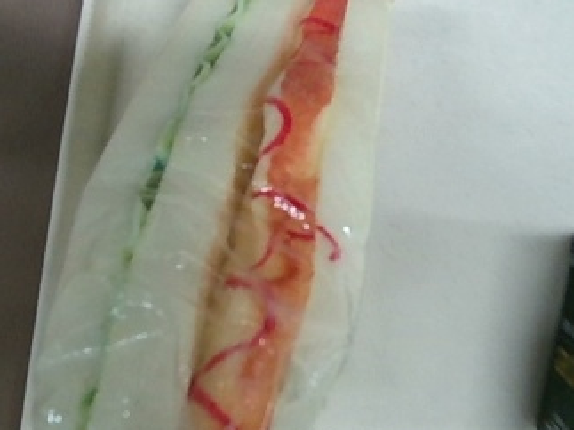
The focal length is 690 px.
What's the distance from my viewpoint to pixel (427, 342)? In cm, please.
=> 23.3 cm
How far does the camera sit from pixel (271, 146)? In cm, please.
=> 14.1 cm
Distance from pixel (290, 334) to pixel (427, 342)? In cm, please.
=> 12.2 cm
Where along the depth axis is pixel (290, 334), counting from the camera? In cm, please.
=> 12.3 cm
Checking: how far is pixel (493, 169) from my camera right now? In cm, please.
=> 22.1 cm
